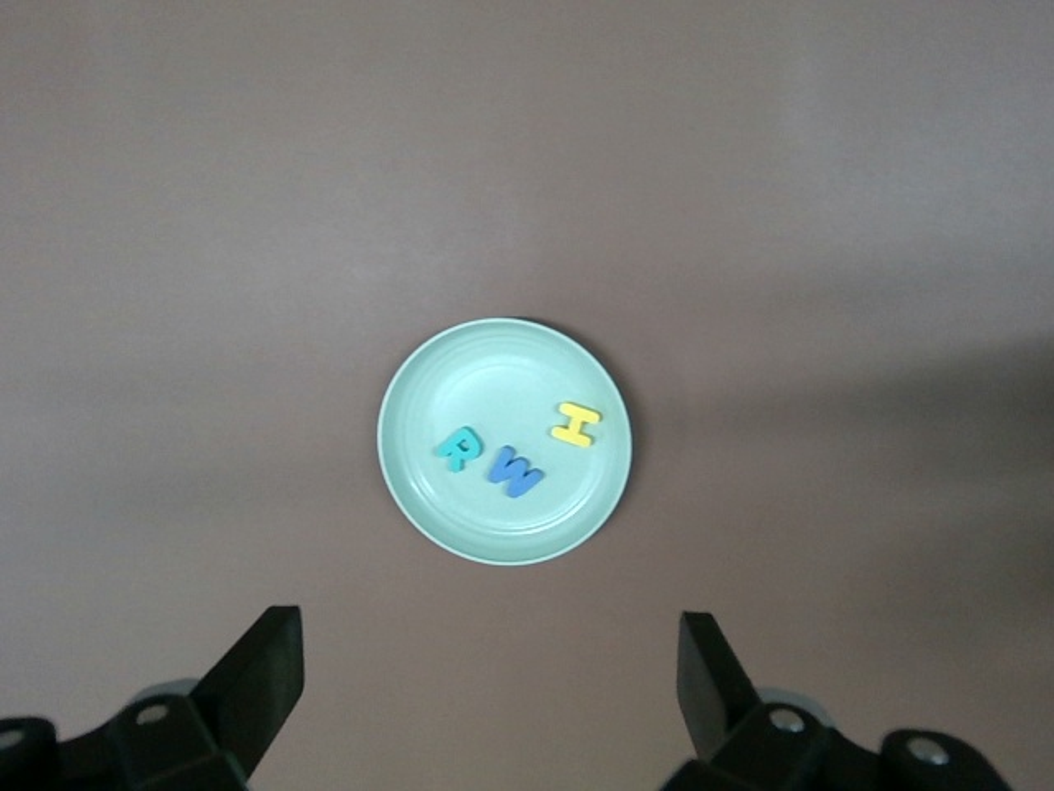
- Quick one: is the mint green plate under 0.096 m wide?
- no
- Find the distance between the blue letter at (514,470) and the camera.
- 0.519 m
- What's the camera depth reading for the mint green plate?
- 0.512 m
